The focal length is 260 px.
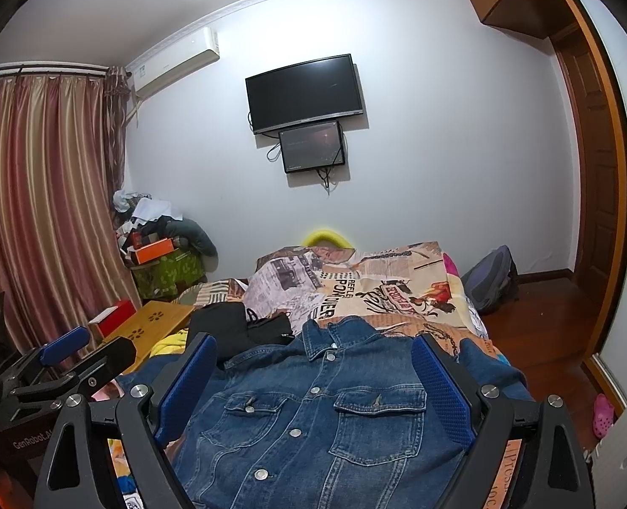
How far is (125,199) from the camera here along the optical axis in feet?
5.739

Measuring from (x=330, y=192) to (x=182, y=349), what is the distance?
1.316m

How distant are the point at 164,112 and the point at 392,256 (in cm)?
206.5

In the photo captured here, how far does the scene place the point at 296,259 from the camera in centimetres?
100.5

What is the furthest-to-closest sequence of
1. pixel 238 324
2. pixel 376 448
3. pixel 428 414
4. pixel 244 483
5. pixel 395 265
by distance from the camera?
1. pixel 395 265
2. pixel 238 324
3. pixel 428 414
4. pixel 376 448
5. pixel 244 483

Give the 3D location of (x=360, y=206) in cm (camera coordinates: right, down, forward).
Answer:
(30.0, -31.0, 165.3)

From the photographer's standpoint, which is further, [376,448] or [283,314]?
[283,314]

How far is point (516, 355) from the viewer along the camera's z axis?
0.962 meters

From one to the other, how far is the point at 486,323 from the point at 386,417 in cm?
135.6

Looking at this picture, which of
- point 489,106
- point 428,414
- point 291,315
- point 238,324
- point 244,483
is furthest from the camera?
point 489,106

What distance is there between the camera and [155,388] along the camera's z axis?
0.069 m

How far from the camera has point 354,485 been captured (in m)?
0.185

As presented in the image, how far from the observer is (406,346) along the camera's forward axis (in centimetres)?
43.7

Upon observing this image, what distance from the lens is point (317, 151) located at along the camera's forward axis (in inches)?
59.63

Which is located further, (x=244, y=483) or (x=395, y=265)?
(x=395, y=265)

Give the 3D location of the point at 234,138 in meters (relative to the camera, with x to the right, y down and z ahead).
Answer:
(-0.549, -0.823, 1.653)

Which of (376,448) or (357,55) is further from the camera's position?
(357,55)

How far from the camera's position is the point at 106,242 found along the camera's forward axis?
1504 mm

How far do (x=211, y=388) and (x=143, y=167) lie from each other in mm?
2138

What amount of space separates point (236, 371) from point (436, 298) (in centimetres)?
61.2

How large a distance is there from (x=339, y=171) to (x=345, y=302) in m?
1.132

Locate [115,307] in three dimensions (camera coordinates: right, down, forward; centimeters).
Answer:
(-103.3, 26.3, 105.5)

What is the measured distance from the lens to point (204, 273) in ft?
6.466
